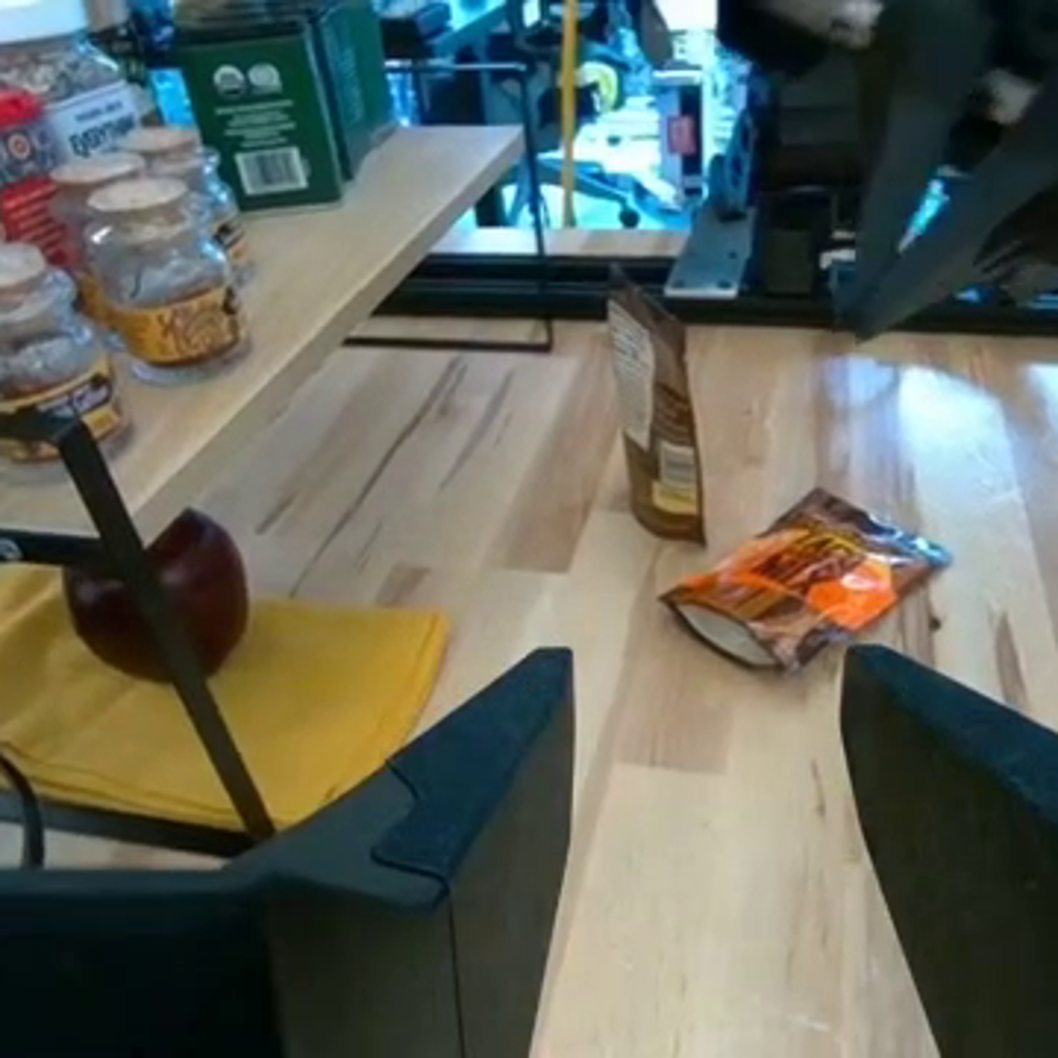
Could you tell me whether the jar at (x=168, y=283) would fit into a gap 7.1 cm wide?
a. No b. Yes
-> b
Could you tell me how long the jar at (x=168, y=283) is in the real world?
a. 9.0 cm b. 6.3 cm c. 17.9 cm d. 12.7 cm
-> b
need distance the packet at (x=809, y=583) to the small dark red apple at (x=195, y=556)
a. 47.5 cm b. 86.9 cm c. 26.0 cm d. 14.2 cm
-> c
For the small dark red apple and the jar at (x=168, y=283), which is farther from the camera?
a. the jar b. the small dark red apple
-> b
